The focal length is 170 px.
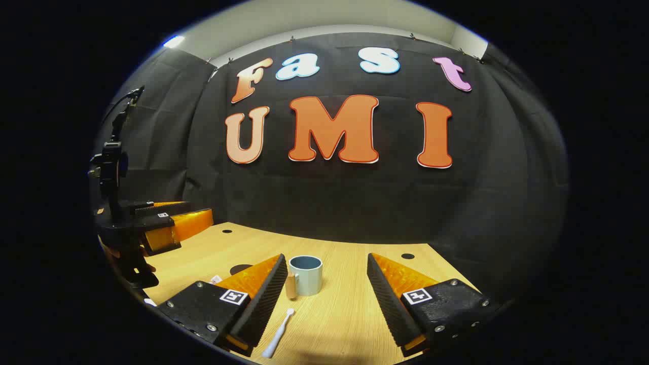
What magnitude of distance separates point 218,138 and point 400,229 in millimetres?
981

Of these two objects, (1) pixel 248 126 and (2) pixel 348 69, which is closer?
(2) pixel 348 69

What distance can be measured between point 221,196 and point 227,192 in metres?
0.046

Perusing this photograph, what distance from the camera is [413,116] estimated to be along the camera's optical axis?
1.636 ft

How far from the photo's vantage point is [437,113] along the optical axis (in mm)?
469

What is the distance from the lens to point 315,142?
606mm

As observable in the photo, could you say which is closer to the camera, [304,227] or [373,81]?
[373,81]

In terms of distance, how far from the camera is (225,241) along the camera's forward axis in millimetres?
556

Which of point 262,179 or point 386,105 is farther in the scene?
point 262,179

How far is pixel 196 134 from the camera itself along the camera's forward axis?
57.2 centimetres

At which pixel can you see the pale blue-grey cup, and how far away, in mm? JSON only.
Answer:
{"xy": [305, 275], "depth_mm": 289}

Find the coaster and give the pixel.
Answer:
[239,268]

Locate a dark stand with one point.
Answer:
(114, 167)

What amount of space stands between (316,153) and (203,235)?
65.8 centimetres

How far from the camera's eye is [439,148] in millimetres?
503

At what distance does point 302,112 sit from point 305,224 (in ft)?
1.773

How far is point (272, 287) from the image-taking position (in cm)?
9.4

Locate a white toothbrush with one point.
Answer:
(278, 334)

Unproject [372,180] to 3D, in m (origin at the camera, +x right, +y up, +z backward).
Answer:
(0.174, 0.027, -0.598)

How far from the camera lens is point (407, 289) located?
0.075 metres

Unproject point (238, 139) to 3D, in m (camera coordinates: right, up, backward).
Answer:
(-0.427, 0.263, -0.673)
